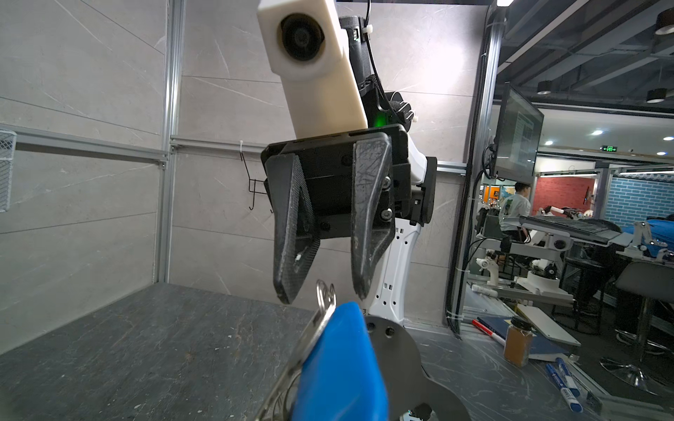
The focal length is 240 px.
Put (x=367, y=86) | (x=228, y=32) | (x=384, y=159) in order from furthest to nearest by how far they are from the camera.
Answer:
1. (x=228, y=32)
2. (x=367, y=86)
3. (x=384, y=159)

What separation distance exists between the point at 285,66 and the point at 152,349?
680mm

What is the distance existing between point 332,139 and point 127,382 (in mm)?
607

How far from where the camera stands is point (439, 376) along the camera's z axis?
0.545m

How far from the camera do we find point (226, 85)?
825mm

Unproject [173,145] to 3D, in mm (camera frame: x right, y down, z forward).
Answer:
(-580, -181, 838)

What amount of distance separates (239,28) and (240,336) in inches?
35.62

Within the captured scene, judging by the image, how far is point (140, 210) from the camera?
2.539 ft

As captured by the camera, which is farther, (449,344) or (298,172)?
(449,344)

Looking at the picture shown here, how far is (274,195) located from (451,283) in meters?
0.773

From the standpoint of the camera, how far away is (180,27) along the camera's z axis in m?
0.827

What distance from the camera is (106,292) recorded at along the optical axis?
0.690 meters

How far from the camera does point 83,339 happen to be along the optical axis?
537mm

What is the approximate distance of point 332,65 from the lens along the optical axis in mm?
121

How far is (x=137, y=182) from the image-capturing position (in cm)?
75.8

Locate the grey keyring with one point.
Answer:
(403, 359)

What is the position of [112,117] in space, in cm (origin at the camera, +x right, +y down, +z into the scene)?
(-63.1, -21.5, 66.2)

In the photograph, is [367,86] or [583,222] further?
[583,222]
